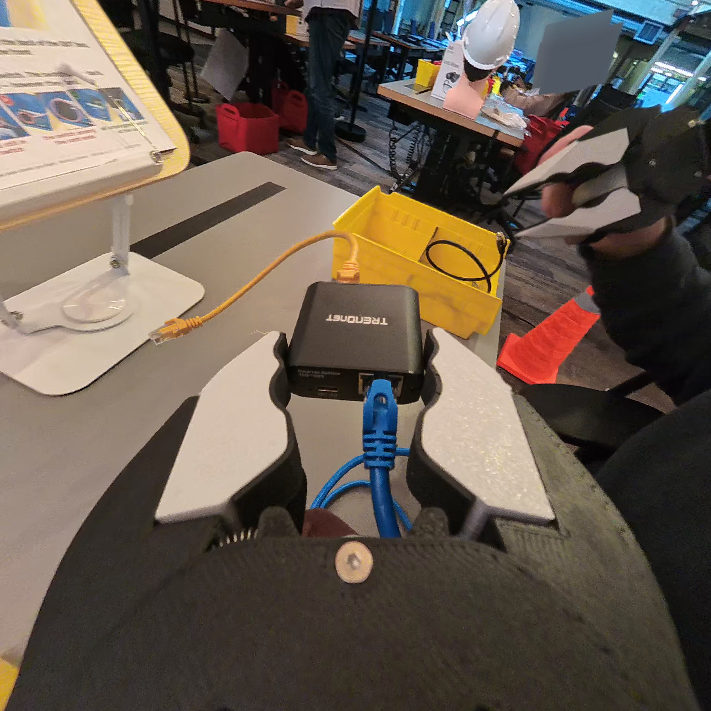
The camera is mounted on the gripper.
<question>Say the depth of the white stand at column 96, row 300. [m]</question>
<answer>0.384 meters</answer>
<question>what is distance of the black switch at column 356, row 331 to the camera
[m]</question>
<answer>0.117 meters</answer>
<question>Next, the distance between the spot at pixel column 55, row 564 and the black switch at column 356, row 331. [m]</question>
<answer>0.315 meters</answer>
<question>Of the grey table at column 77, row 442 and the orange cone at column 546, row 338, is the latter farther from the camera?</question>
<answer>yes</answer>
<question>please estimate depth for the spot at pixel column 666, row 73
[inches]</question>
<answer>179.1 inches</answer>
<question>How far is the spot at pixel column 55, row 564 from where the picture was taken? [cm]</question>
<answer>23.4 centimeters</answer>
